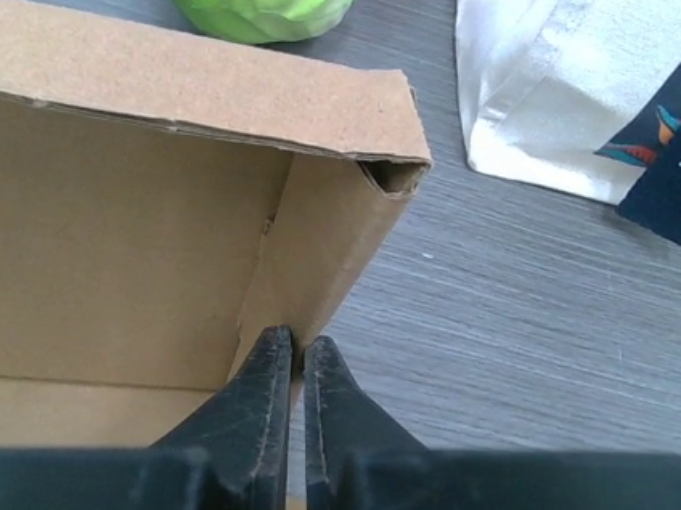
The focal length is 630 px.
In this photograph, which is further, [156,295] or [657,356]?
[657,356]

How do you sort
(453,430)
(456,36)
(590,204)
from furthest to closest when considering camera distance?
(456,36) → (590,204) → (453,430)

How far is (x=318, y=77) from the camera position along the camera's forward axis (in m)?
0.104

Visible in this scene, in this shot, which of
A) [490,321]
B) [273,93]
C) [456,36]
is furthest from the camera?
[456,36]

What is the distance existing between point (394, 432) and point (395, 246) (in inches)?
7.13

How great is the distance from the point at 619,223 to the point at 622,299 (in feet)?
0.151

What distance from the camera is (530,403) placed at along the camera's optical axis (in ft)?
0.796

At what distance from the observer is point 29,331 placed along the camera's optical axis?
16.6cm

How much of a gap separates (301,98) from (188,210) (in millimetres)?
55

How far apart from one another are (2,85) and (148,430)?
132mm

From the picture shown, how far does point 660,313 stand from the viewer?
0.948 feet

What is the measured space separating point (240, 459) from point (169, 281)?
3.63 inches

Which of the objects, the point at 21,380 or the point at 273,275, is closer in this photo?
the point at 273,275

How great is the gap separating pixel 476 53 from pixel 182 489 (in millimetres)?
315

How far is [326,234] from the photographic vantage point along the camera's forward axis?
12.0 centimetres

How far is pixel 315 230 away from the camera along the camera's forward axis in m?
0.125

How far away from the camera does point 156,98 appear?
90 mm

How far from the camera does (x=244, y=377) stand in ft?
0.365

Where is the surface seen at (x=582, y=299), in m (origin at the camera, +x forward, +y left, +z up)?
(0.280, -0.106, -0.020)

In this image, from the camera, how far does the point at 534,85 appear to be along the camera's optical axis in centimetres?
27.3

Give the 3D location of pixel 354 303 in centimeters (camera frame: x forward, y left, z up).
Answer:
(24.5, -0.5, -1.9)

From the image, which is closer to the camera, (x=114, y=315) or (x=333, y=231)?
(x=333, y=231)

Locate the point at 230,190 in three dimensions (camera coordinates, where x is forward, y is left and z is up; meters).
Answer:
(0.142, 0.025, 0.015)
